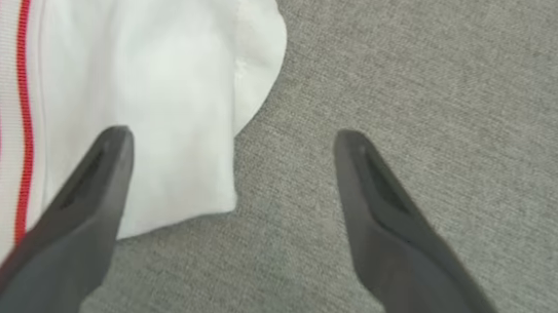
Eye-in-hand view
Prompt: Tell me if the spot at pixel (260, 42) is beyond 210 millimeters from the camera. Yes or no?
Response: no

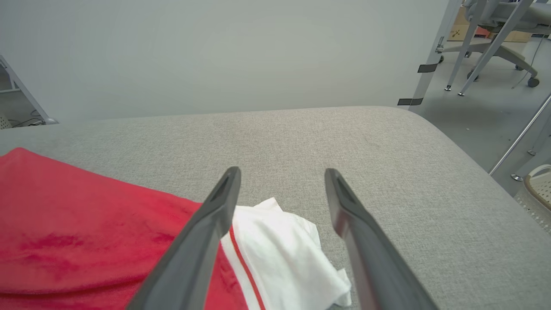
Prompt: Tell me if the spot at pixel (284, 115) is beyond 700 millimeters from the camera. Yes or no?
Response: no

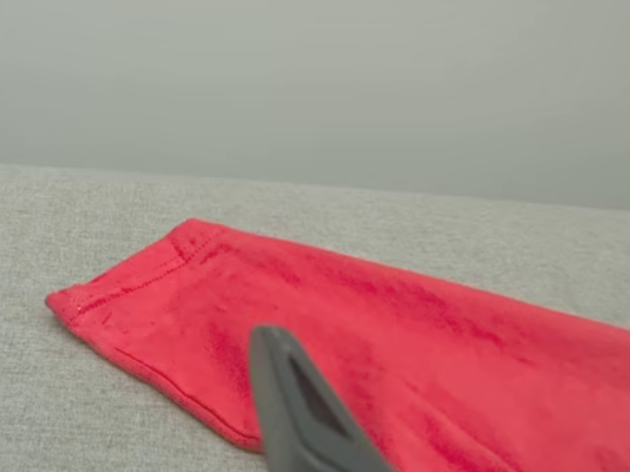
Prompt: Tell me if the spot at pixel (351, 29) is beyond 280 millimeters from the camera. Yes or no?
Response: yes

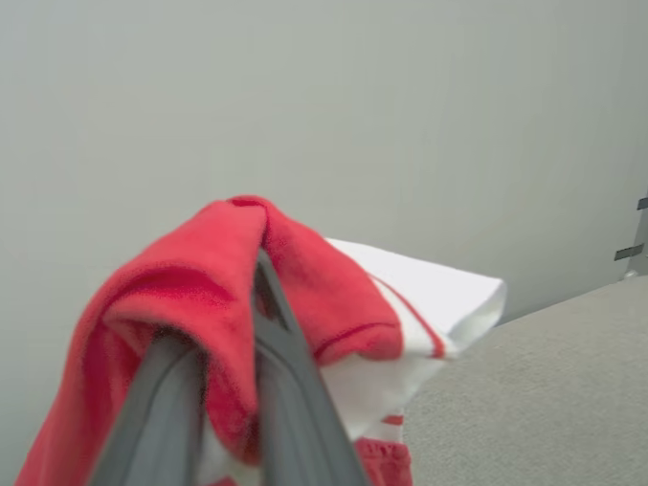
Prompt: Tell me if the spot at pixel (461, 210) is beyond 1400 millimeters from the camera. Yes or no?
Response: no

